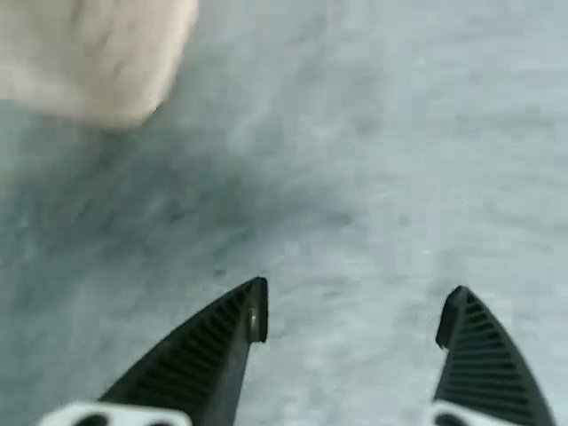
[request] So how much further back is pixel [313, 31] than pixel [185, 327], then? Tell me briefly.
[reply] From the camera, pixel [313, 31] is more distant than pixel [185, 327] by 3.0 inches.
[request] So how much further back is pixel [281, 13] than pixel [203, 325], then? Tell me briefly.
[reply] From the camera, pixel [281, 13] is more distant than pixel [203, 325] by 2.9 inches.
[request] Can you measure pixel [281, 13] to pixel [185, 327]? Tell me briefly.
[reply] As the crow flies, pixel [281, 13] to pixel [185, 327] is 5.5 inches.
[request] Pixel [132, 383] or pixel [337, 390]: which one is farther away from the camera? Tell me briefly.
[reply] Seen from the camera, of pixel [132, 383] and pixel [337, 390] the further one is pixel [337, 390].
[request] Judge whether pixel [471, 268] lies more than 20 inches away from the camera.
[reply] Nope
